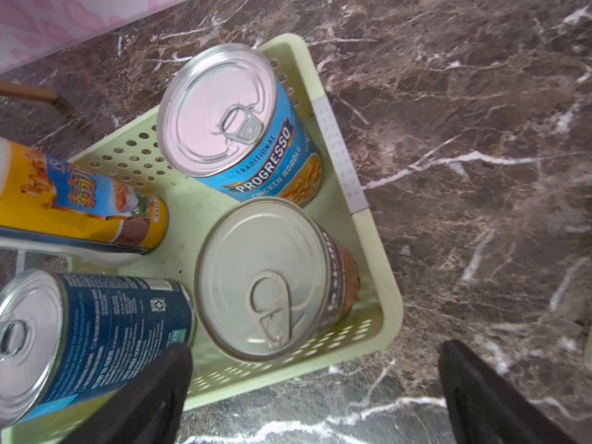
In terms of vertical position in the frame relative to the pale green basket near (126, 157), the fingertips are further down.
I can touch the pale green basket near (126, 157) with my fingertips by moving 7 inches left, 0 inches up and 7 inches forward.
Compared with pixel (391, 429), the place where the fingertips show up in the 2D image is higher.
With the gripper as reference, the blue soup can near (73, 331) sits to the left.
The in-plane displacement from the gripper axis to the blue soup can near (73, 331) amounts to 6 inches left and 2 inches down.
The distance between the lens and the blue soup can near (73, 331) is 6 inches.
